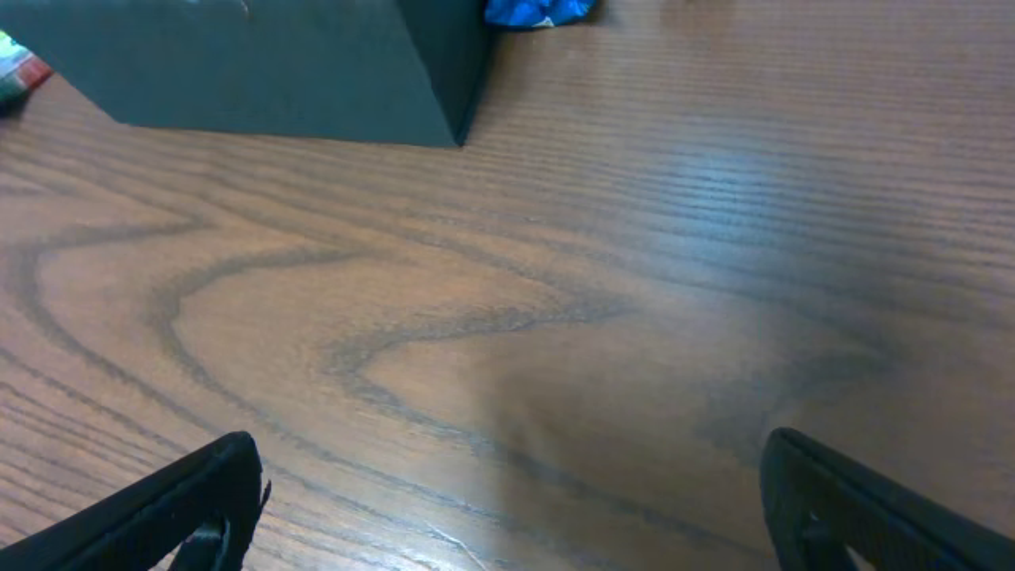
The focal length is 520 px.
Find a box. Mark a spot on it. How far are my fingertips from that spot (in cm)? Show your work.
Where the fingertips would meet: at (501, 472), depth: about 9.5 cm
Box: at (357, 70), depth: about 19.6 cm
Ahead = object depth - fingertip depth = 19.6 - 9.5 = 10.1 cm
Right of the fingertips: about -5.5 cm
Down from the fingertips: about -11.6 cm
Total distance = sqrt(ahead^2 + right^2 + down^2) = sqrt(10.1^2 + (-5.5)^2 + (-11.6)^2) = 16.3 cm
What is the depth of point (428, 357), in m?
0.192
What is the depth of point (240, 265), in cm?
22.7
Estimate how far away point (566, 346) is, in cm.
18.4
